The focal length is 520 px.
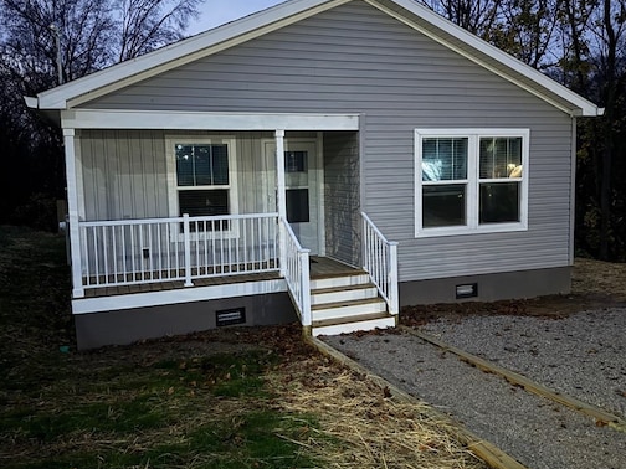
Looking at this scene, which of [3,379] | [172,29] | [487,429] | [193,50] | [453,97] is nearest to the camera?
[487,429]

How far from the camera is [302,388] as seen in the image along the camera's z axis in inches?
197

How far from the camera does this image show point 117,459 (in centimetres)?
367

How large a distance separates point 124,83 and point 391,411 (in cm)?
521

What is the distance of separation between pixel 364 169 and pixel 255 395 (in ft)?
13.8

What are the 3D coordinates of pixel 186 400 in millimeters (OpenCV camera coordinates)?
(-1139, 1498, 4783)

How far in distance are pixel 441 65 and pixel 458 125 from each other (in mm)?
1006

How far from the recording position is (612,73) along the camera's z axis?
16.2m

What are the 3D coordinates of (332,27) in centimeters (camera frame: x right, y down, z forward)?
(29, -305, 770)

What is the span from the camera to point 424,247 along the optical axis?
27.9 ft

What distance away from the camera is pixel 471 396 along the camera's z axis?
15.8 ft

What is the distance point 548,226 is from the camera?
926 centimetres

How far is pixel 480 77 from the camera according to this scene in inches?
336

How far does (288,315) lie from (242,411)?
3.37 meters

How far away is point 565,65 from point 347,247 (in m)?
12.2

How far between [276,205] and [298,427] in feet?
15.3

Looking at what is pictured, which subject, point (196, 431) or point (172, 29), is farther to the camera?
point (172, 29)

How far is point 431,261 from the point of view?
28.1 feet

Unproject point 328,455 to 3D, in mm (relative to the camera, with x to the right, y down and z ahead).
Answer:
(109, 1541, 3676)

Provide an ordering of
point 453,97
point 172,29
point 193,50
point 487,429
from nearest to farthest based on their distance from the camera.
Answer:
point 487,429 → point 193,50 → point 453,97 → point 172,29

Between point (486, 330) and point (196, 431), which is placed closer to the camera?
point (196, 431)

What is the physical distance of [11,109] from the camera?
24292mm

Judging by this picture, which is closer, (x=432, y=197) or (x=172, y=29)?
(x=432, y=197)
